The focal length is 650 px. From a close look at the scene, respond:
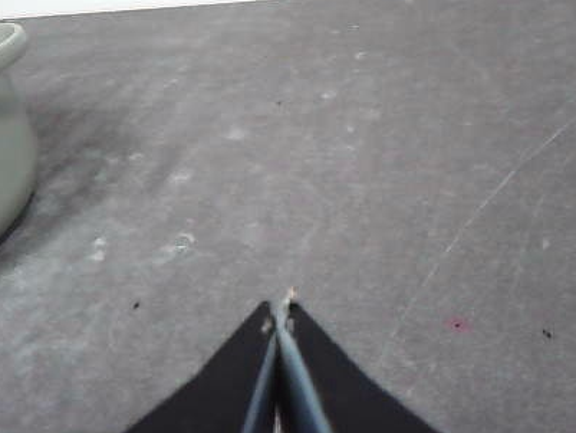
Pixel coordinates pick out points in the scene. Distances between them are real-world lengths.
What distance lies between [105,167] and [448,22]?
0.36 m

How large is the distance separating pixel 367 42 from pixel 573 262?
1.145 ft

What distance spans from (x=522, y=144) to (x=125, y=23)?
516 millimetres

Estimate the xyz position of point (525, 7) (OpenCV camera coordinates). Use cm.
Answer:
(23.0, -20.3, 62.9)

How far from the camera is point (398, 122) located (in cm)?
46.5

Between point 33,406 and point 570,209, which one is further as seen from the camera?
point 570,209

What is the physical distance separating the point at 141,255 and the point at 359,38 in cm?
34.9

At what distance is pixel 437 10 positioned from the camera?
65.4 cm

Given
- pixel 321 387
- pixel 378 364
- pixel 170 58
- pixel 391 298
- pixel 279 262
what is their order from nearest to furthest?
pixel 321 387 → pixel 378 364 → pixel 391 298 → pixel 279 262 → pixel 170 58

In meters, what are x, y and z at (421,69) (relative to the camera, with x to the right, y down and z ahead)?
(0.111, -0.122, 0.537)

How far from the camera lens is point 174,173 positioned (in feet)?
1.46

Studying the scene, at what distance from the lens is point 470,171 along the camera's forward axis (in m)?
0.40

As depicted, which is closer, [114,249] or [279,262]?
[279,262]

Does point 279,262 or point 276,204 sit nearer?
point 279,262

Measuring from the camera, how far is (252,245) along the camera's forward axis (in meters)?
0.36

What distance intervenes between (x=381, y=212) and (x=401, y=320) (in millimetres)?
88

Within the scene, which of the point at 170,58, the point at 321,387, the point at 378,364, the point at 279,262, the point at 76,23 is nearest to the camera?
the point at 321,387

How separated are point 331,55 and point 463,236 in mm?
296

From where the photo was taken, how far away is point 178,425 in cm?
8.2

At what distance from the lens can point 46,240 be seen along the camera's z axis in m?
0.39

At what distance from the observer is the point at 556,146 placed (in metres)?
0.41

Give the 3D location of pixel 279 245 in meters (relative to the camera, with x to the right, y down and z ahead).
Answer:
(-0.005, 0.016, 0.362)

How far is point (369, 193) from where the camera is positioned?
1.291ft
